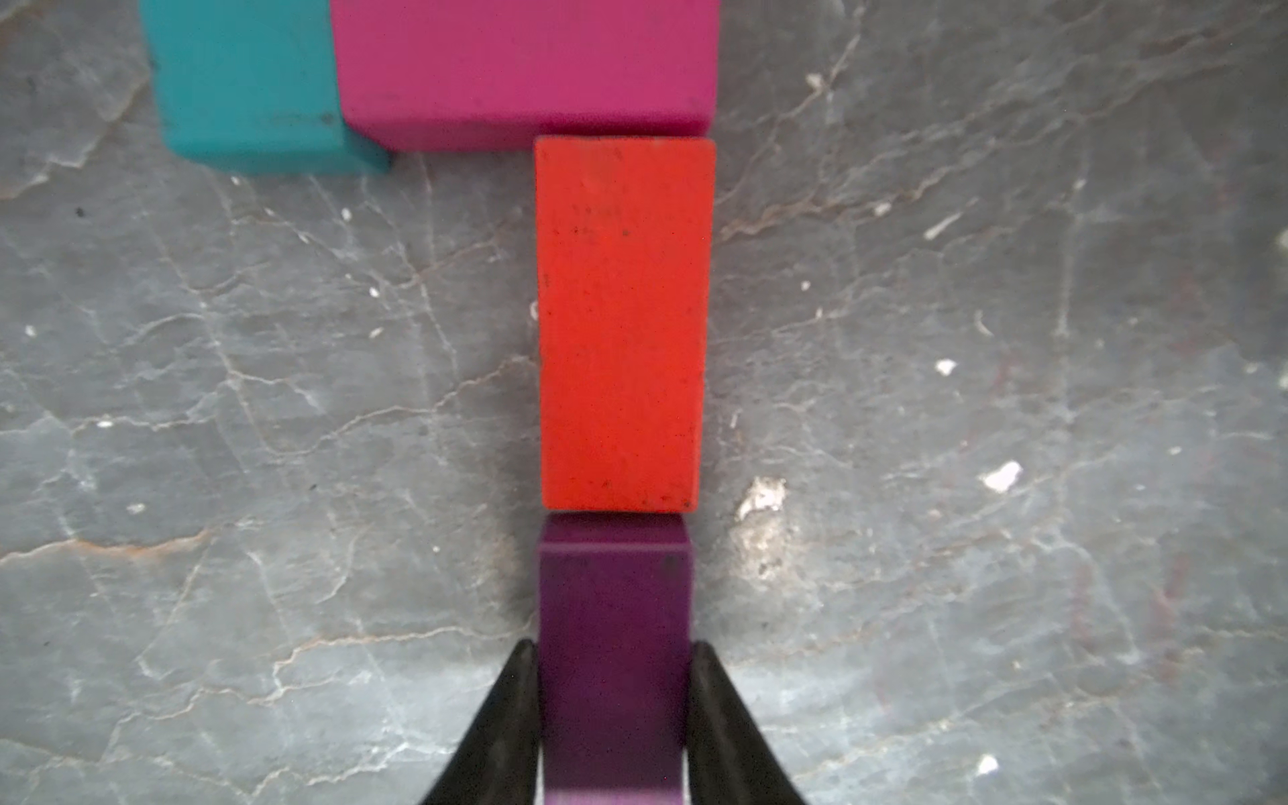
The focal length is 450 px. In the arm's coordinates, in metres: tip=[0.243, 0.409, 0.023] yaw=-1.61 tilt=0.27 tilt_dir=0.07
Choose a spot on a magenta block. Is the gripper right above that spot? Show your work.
Magenta block: pixel (522, 69)
Where the gripper would land: (627, 661)
Error right in the picture ≈ -0.017 m
Error up in the picture ≈ 0.102 m
Picture right, in the arm's axes = (cos(yaw), sin(yaw)) = (cos(-1.61), sin(-1.61)) = (-0.039, -0.999)
Picture up, in the arm's axes = (-sin(yaw), cos(yaw)) = (0.999, -0.039)
Move = error right × picture right + error up × picture up = -0.017 × (-0.039, -0.999) + 0.102 × (0.999, -0.039) = (0.103, 0.013) m
Goal = tip + move = (0.243, 0.409) + (0.103, 0.013) = (0.346, 0.422) m
Length of the move = √(0.103² + 0.013²) = 0.104 m
Lined up (within 0.02 m)? 0.104 ≥ 0.02, so no
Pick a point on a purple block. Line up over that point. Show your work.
Purple block: pixel (613, 613)
Where the gripper would land: (627, 661)
Error right in the picture ≈ -0.002 m
Error up in the picture ≈ 0.018 m
Picture right, in the arm's axes = (cos(yaw), sin(yaw)) = (cos(-1.61), sin(-1.61)) = (-0.039, -0.999)
Picture up, in the arm's axes = (-sin(yaw), cos(yaw)) = (0.999, -0.039)
Move = error right × picture right + error up × picture up = -0.002 × (-0.039, -0.999) + 0.018 × (0.999, -0.039) = (0.018, 0.001) m
Goal = tip + move = (0.243, 0.409) + (0.018, 0.001) = (0.261, 0.410) m
Length of the move = √(0.018² + 0.001²) = 0.018 m
Lined up before moving (within 0.02 m)? 0.018 < 0.02, so yes
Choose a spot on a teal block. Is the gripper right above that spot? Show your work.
Teal block: pixel (244, 84)
Where the gripper would land: (627, 661)
Error right in the picture ≈ -0.062 m
Error up in the picture ≈ 0.101 m
Picture right, in the arm's axes = (cos(yaw), sin(yaw)) = (cos(-1.61), sin(-1.61)) = (-0.039, -0.999)
Picture up, in the arm's axes = (-sin(yaw), cos(yaw)) = (0.999, -0.039)
Move = error right × picture right + error up × picture up = -0.062 × (-0.039, -0.999) + 0.101 × (0.999, -0.039) = (0.103, 0.058) m
Goal = tip + move = (0.243, 0.409) + (0.103, 0.058) = (0.346, 0.467) m
Length of the move = √(0.103² + 0.058²) = 0.118 m
Lined up (within 0.02 m)? 0.118 ≥ 0.02, so no
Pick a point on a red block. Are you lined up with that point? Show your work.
Red block: pixel (620, 320)
Where the gripper would land: (627, 661)
Error right in the picture ≈ -0.002 m
Error up in the picture ≈ 0.066 m
Picture right, in the arm's axes = (cos(yaw), sin(yaw)) = (cos(-1.61), sin(-1.61)) = (-0.039, -0.999)
Picture up, in the arm's axes = (-sin(yaw), cos(yaw)) = (0.999, -0.039)
Move = error right × picture right + error up × picture up = -0.002 × (-0.039, -0.999) + 0.066 × (0.999, -0.039) = (0.066, -0.001) m
Goal = tip + move = (0.243, 0.409) + (0.066, -0.001) = (0.309, 0.408) m
Length of the move = √(0.066² + (-0.001)²) = 0.066 m
Lined up (within 0.02 m)? 0.066 ≥ 0.02, so no
